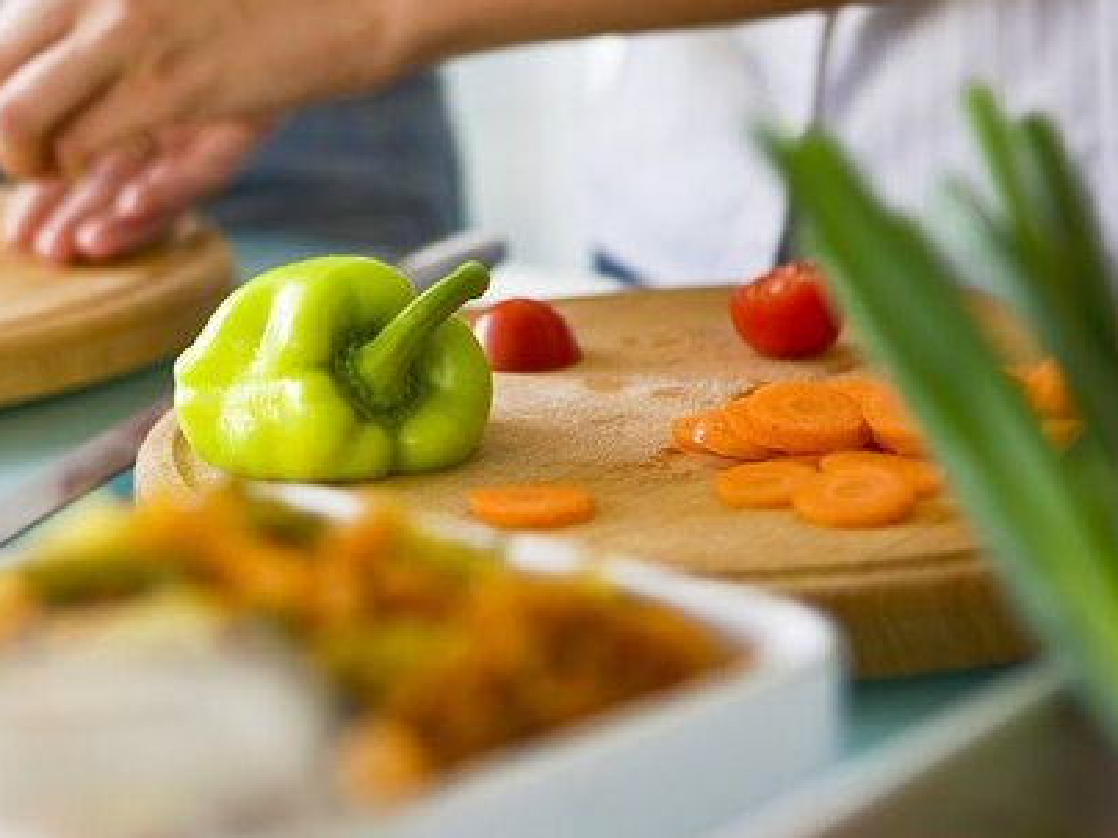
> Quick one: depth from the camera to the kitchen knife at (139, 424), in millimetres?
Estimated at 1086mm.
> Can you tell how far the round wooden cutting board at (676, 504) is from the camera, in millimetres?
It's 974mm away.
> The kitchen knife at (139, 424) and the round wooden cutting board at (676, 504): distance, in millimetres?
Around 181mm, point to point.
